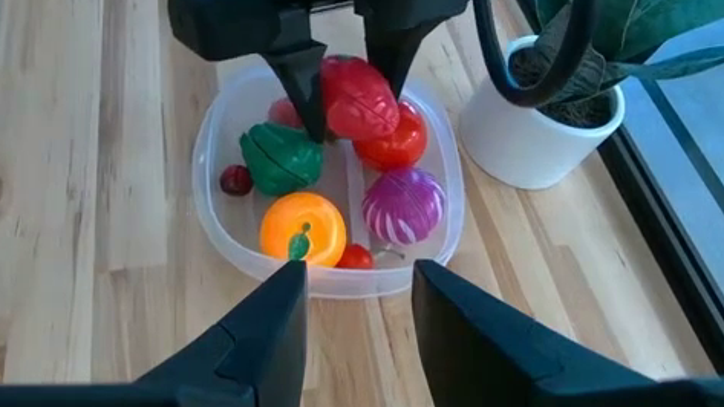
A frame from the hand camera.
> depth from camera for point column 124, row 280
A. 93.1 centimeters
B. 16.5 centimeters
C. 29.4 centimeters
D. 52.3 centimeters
C.
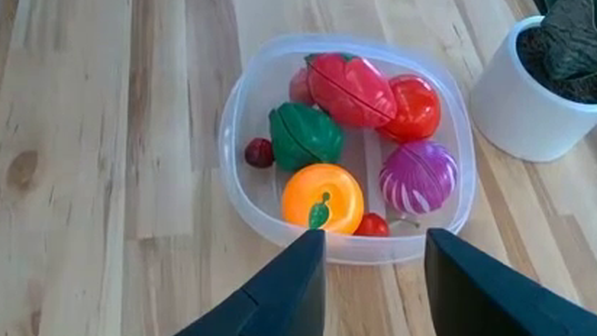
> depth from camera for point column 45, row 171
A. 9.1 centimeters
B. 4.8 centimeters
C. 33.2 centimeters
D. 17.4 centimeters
C.
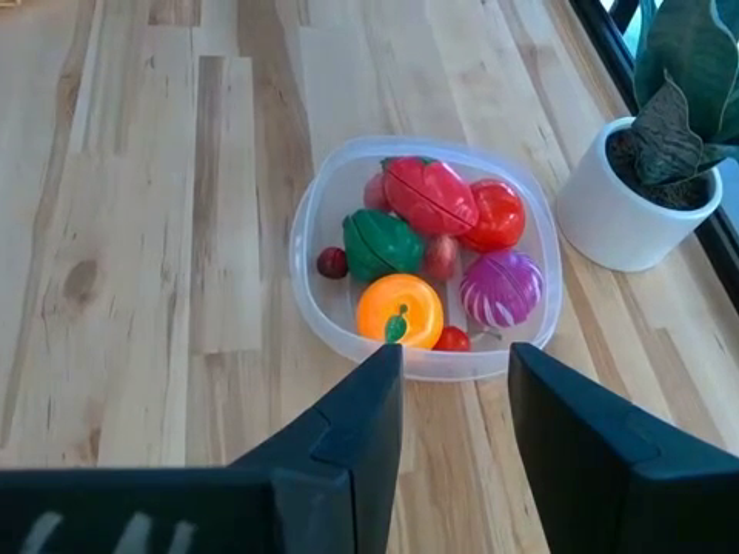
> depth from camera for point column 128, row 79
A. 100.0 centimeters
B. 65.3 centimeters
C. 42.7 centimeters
C.
